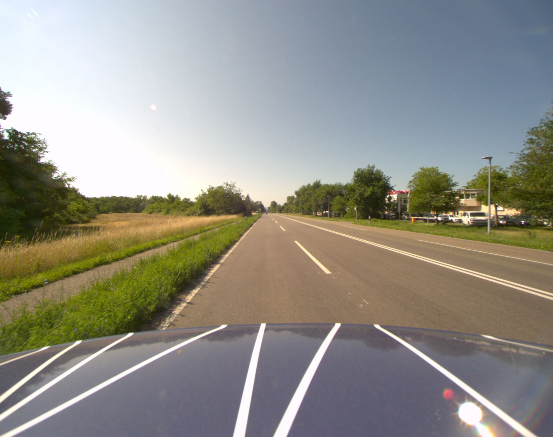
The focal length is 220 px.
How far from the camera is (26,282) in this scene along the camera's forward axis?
5115mm

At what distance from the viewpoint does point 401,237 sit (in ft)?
45.9

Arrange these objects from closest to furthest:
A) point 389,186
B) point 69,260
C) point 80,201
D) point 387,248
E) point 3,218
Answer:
1. point 69,260
2. point 387,248
3. point 3,218
4. point 389,186
5. point 80,201

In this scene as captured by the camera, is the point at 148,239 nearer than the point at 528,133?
Yes

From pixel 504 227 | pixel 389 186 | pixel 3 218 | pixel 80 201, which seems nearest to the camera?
pixel 3 218

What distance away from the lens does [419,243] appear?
1174 centimetres

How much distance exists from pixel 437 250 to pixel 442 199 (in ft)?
68.0

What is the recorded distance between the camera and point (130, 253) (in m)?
8.64

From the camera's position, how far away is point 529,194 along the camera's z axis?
16233 millimetres

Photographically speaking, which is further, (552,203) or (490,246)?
(552,203)

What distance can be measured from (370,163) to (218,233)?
37.3 meters

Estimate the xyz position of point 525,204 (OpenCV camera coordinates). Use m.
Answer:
(16.76, -0.95, 15.96)

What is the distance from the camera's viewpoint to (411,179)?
63605 millimetres

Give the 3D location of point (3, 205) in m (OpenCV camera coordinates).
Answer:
(-21.01, -0.97, 15.74)

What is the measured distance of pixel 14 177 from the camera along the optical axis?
1852 centimetres

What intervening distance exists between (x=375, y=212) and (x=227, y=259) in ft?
148

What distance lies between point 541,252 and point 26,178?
3548 centimetres

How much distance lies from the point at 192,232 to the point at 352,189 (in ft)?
120

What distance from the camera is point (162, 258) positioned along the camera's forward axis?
734cm

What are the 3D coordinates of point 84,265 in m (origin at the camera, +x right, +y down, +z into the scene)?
(-5.94, 1.43, 6.51)

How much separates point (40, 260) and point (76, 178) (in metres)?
34.7

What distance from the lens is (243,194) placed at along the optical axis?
63096mm

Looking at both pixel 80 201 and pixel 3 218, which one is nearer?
pixel 3 218
